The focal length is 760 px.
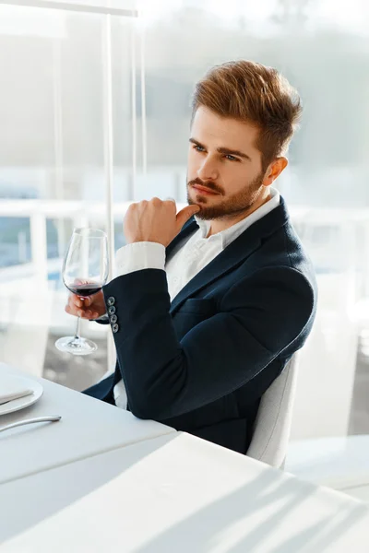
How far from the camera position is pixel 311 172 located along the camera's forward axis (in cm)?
328

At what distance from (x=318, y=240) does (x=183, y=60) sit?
0.98 m

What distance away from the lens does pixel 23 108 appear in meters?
3.36

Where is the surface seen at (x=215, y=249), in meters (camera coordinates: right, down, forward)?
(0.07, -0.06, 1.70)

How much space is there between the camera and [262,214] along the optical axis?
5.34ft

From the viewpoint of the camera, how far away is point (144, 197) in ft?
11.1

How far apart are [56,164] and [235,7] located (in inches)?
40.4

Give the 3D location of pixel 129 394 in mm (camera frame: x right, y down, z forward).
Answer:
(-95, 204, 1322)

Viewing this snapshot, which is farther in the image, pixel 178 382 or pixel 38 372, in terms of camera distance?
pixel 38 372

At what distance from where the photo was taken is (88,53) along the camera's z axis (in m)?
3.29

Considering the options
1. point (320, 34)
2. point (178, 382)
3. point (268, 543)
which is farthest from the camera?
point (320, 34)

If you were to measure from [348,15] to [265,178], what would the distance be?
183 centimetres

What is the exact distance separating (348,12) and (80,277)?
219 centimetres

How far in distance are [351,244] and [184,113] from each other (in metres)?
0.93

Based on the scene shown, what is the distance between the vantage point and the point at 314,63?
3.19 m

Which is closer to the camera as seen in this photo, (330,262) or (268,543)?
(268,543)

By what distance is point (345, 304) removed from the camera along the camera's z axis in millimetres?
3346

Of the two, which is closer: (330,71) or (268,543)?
(268,543)

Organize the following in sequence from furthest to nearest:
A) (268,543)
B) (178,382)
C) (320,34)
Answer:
(320,34)
(178,382)
(268,543)

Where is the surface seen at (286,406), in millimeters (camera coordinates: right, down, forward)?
(197, 252, 1469)

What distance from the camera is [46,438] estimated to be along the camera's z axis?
1.08 meters

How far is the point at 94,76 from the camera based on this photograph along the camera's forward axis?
131 inches

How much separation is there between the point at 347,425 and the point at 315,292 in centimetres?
205
